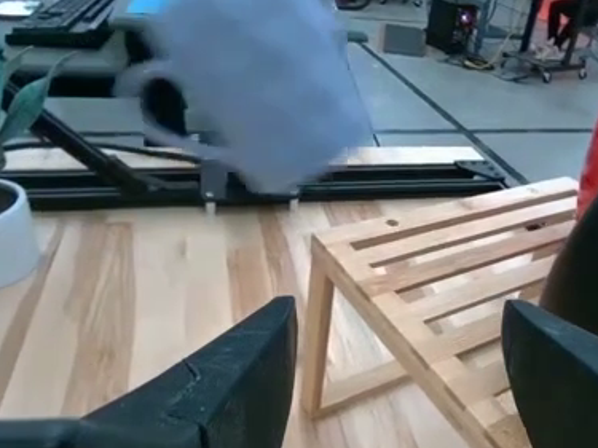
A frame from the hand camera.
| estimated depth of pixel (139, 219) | 0.70 metres |
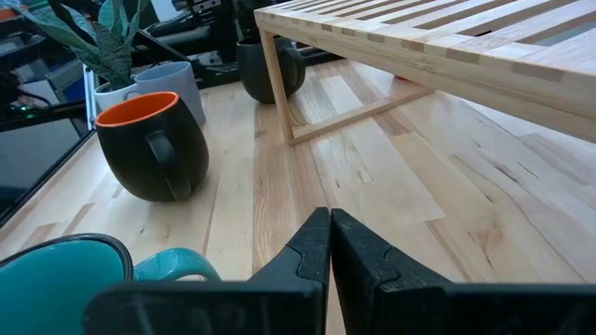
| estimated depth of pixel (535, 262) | 0.22 metres |
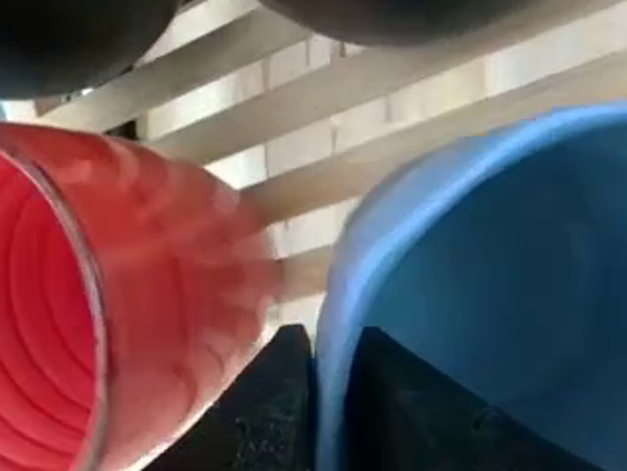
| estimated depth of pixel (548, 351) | 0.16 metres |
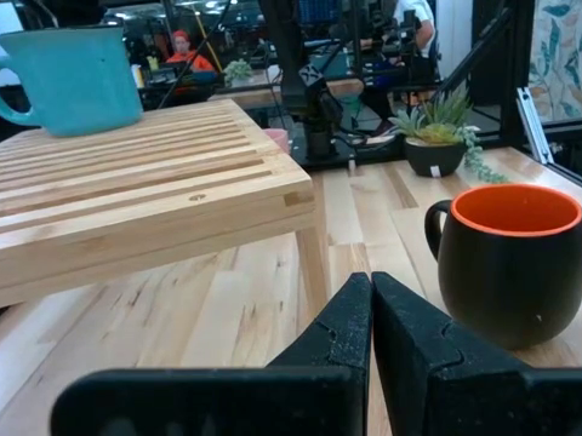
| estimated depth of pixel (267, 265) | 0.47 metres |
